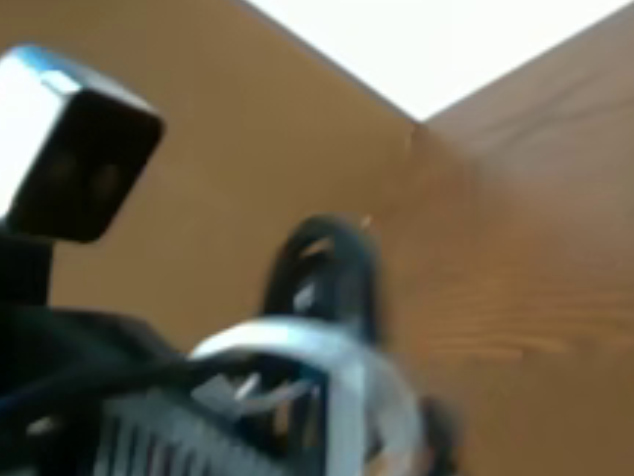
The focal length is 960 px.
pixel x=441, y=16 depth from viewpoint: 95.4cm
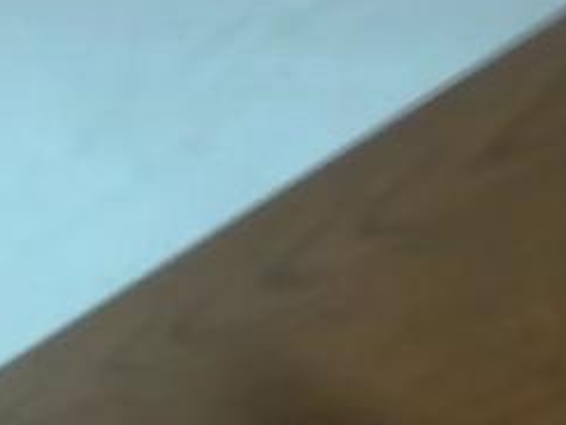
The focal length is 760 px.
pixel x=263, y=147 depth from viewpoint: 62.5cm
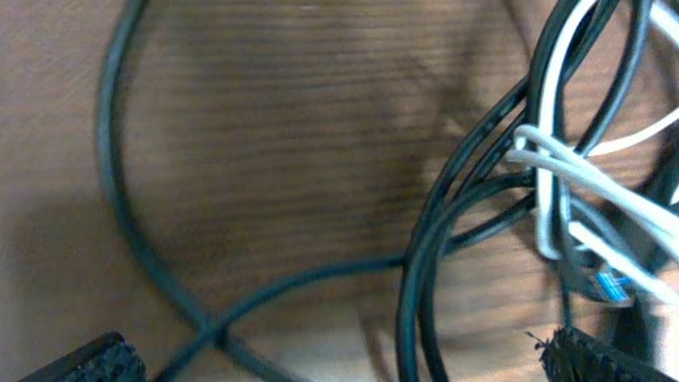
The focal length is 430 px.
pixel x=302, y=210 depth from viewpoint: 12.7cm
